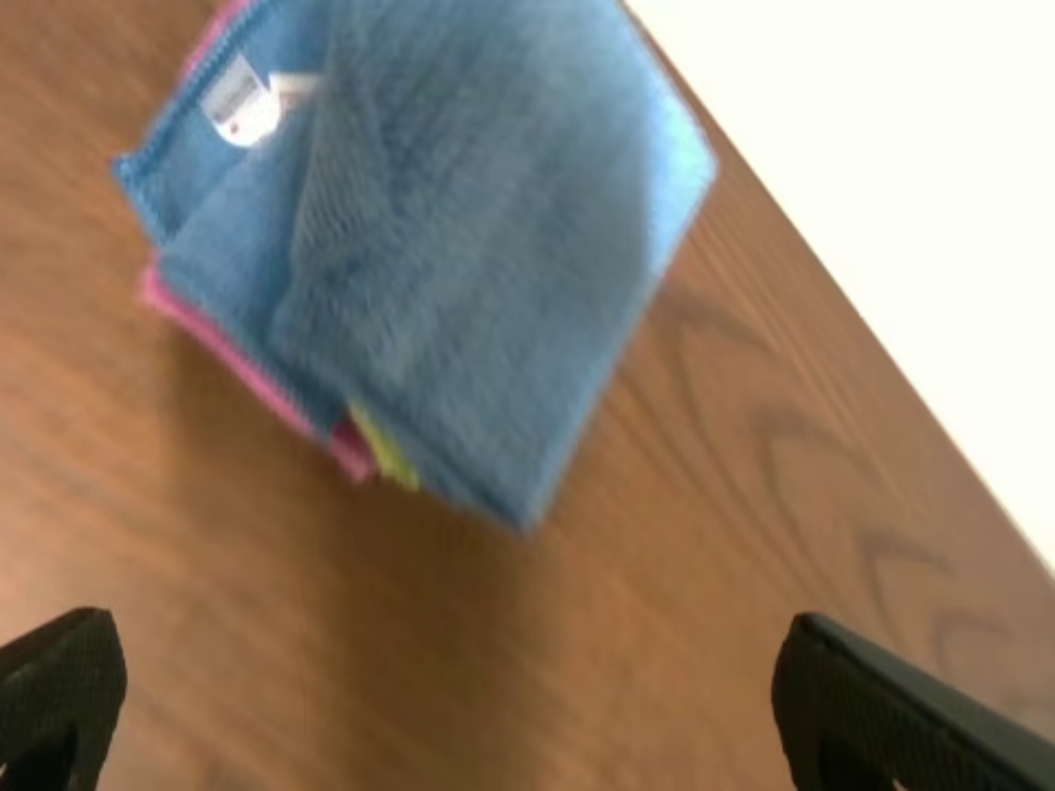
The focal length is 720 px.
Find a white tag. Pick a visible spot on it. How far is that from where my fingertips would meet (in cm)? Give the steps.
Where the fingertips would meet: pixel (436, 649), depth: about 9.5 cm
White tag: pixel (240, 102), depth: about 16.7 cm
Forward = object depth - fingertip depth = 16.7 - 9.5 = 7.2 cm
Right of the fingertips: about -4.7 cm
Down from the fingertips: about -10.3 cm
Total distance = sqrt(forward^2 + right^2 + down^2) = sqrt(7.2^2 + (-4.7)^2 + (-10.3)^2) = 13.4 cm
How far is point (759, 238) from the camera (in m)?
0.369
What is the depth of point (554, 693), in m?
0.297
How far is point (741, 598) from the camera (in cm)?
35.4
